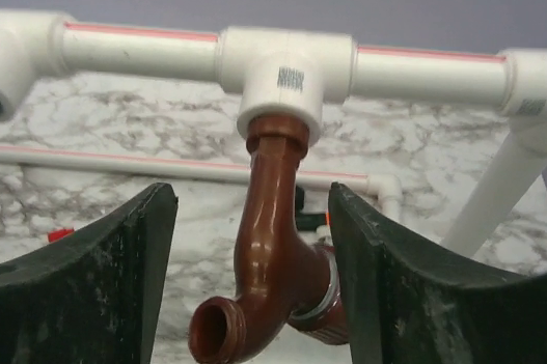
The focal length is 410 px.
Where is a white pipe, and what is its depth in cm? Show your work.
Location: (515, 168)
Edge pixels: (476, 187), (510, 208)
Size in the image = sqrt((510 - 476)**2 + (208 - 187)**2) = 40 px
Actual size ~ 2.4 cm
Distance from the camera = focal length * actual size / size in the image = 410 * 2.4 / 40 = 24.6 cm
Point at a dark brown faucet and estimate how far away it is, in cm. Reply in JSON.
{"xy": [286, 278], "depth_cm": 14.1}
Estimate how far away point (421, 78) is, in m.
0.188
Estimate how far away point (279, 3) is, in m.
0.648
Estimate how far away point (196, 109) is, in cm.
71.3
